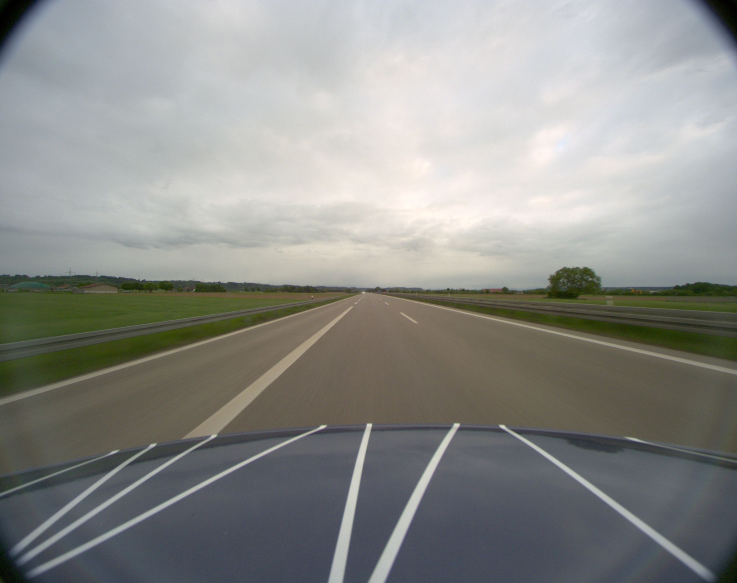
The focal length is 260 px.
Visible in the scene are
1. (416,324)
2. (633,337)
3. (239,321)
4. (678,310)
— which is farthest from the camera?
(678,310)

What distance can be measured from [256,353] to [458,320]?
1031 cm

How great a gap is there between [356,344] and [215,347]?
4.57 meters

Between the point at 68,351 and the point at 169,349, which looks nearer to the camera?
the point at 68,351

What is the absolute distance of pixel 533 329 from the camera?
10.3m

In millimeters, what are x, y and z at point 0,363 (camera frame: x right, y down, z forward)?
(-6522, 1228, 4576)

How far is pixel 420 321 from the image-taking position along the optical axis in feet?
44.1

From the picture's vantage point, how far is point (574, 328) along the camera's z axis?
952 cm

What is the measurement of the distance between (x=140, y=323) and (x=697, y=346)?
25.8m

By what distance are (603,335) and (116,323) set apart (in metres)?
25.5

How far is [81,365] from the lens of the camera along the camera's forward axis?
5.97 metres

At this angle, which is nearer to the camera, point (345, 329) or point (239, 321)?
point (345, 329)

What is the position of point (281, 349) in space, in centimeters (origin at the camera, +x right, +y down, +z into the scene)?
(-262, 165, 768)

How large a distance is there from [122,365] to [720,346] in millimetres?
14587

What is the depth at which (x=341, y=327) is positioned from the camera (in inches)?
476

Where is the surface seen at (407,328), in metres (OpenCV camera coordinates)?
(1.64, 1.46, 11.28)

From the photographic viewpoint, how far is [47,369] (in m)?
5.40

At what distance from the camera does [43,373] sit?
5297mm

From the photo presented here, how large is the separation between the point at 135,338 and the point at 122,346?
466 millimetres

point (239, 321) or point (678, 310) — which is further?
point (678, 310)

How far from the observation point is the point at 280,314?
18.1 m

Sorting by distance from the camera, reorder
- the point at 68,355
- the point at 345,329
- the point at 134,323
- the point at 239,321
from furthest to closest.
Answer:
the point at 134,323 → the point at 239,321 → the point at 345,329 → the point at 68,355

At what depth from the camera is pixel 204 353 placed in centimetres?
749
